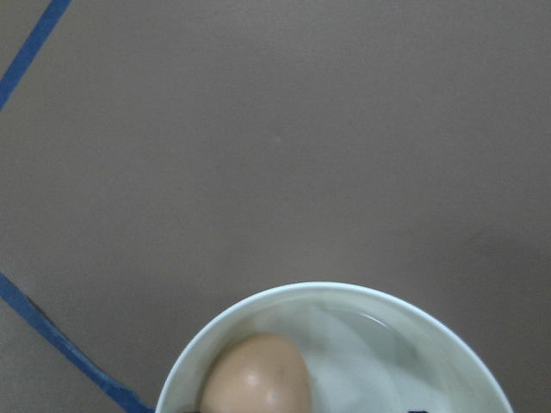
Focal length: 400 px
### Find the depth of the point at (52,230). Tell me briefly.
Roughly 0.201 m.

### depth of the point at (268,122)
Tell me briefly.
I'd say 0.186 m.

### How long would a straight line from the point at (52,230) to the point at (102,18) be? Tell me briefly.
0.110 m

